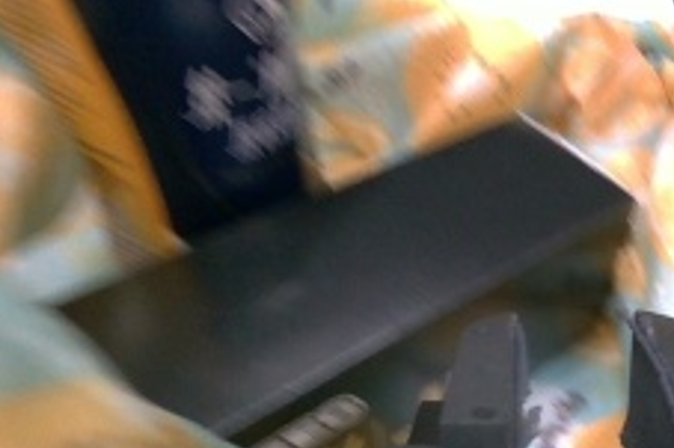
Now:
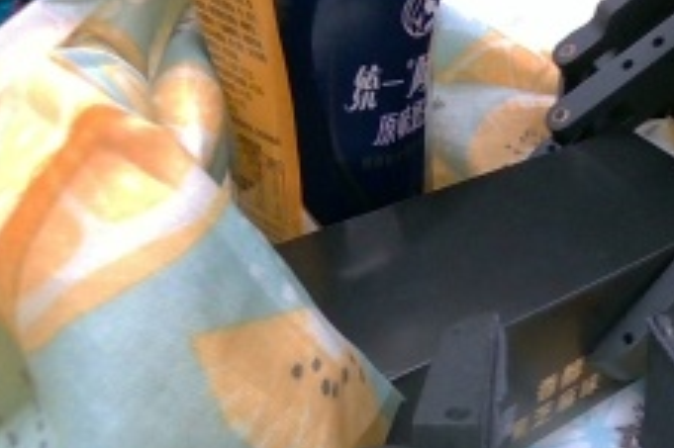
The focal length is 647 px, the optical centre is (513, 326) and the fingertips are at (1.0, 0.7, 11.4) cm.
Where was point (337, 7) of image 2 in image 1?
[155, 14]
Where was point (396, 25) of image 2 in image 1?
[226, 22]
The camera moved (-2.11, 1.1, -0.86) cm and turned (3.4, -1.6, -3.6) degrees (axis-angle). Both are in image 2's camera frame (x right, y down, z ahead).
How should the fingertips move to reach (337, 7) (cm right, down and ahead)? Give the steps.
Match in image 1: (155, 14)
Lens distortion: small
With the camera's turn undone = (155, 14) rotated by (-3.4, 1.6, 3.6) degrees = (206, 44)
Parallax in x = 206 - 337 = -131 px
Pixels from centre = 206 - 513 = -307 px
Depth = (focal length * move right - pixels from centre * move ahead) / parallax = (647 * (-2.11) - (-307) * (-0.86)) / (-131) = (-1365.17 - 264.02) / (-131) = -1629.19 / (-131) = 12.4 cm
Right of the camera = (x - centre x) * depth / focal length = (337 - 513) * 12.4 / 647 = -3.4 cm
Down from the camera = (y - centre y) * depth / focal length = (7 - 326) * 12.4 / 647 = -6.1 cm
From the fingertips = (right, down, depth) - fingertips = (-3.4, -6.1, 12.4) - (1.0, 0.7, 11.4) = (-4.4, -6.8, 1.0) cm
Between the fingers? no
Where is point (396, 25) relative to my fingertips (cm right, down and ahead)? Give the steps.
Match in image 1: (226, 22)
Lens distortion: small
With the camera's turn undone = (226, 22) rotated by (-3.4, 1.6, 3.6) degrees = (272, 55)
Parallax in x = 272 - 396 = -124 px
Pixels from centre = 272 - 513 = -241 px
Depth = (focal length * move right - pixels from centre * move ahead) / parallax = (647 * (-2.11) - (-241) * (-0.86)) / (-124) = (-1365.17 - 207.26) / (-124) = -1572.43 / (-124) = 12.7 cm
Right of the camera = (x - centre x) * depth / focal length = (396 - 513) * 12.7 / 647 = -2.3 cm
Down from the camera = (y - centre y) * depth / focal length = (25 - 326) * 12.7 / 647 = -5.9 cm
From the fingertips = (right, down, depth) - fingertips = (-2.3, -5.9, 12.7) - (1.0, 0.7, 11.4) = (-3.3, -6.6, 1.3) cm
Between the fingers? no
